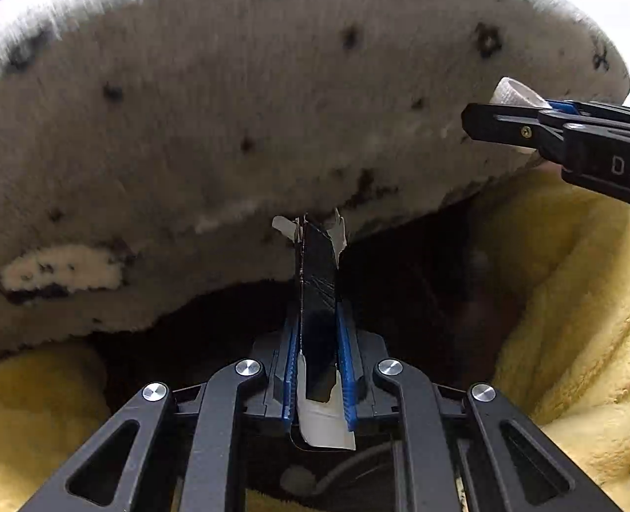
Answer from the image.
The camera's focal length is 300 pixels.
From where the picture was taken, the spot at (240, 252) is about 0.20 metres away.
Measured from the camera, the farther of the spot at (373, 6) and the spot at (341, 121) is the spot at (341, 121).
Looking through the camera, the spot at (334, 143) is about 0.15 metres away.
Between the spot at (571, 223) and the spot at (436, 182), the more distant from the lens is the spot at (571, 223).
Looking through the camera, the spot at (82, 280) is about 0.15 metres away.
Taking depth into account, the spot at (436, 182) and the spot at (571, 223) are 0.22 metres apart.
